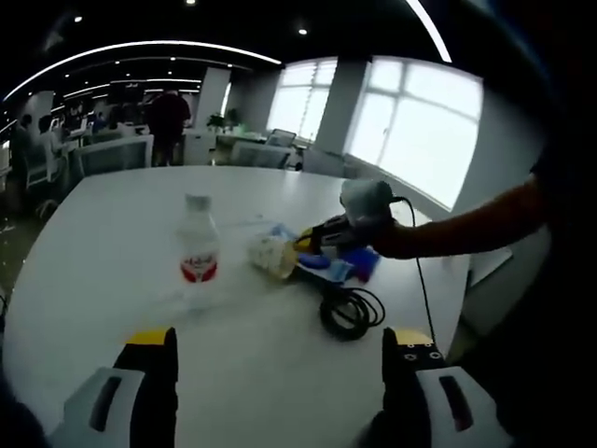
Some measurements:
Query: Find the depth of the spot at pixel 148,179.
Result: It's roughly 0.646 m from the lens.
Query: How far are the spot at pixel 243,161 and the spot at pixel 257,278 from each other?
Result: roughly 0.918 m
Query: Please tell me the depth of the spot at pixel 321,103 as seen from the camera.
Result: I'd say 3.183 m.
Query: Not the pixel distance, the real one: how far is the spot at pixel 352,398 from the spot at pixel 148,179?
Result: Roughly 0.930 m in a straight line.
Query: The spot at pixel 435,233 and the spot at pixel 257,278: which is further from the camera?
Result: The spot at pixel 257,278 is more distant.
